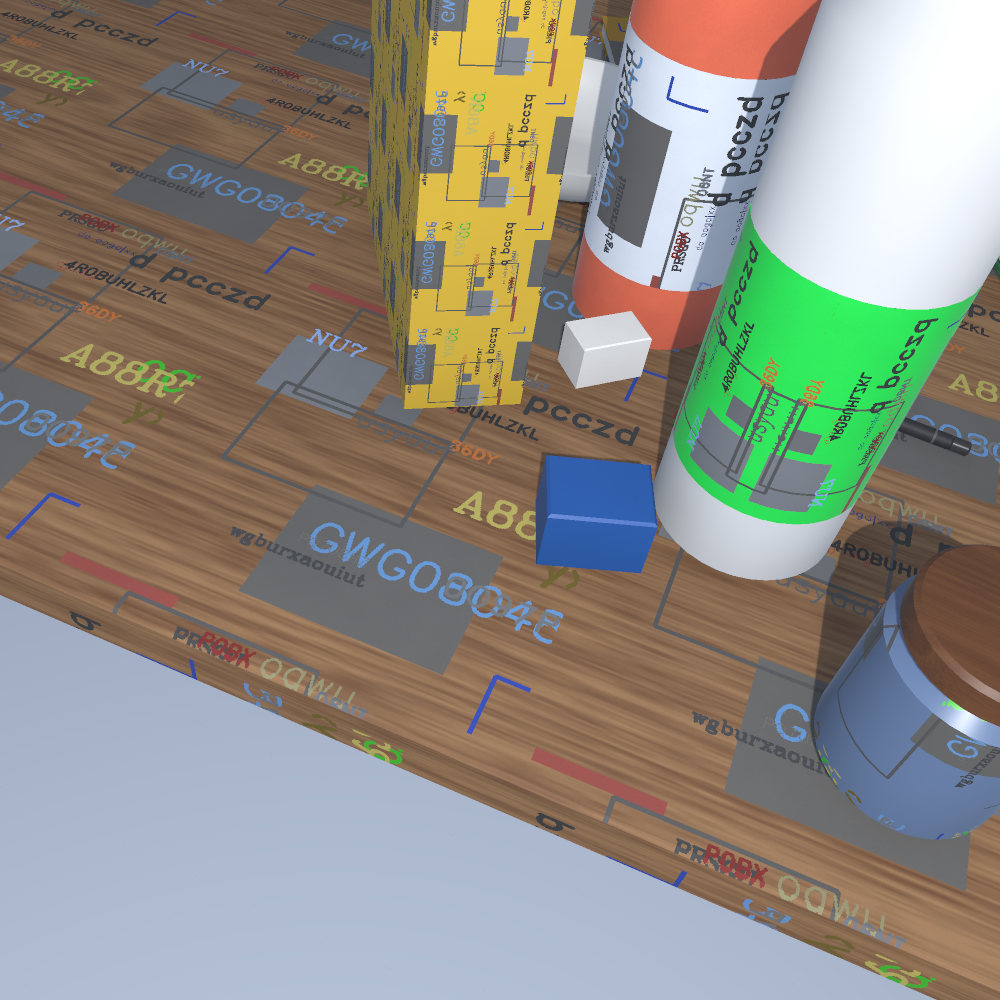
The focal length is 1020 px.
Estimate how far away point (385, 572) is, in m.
0.441
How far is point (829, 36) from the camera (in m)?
0.313
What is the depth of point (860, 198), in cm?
32.4
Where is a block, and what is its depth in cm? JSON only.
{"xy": [603, 349], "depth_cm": 51.7}
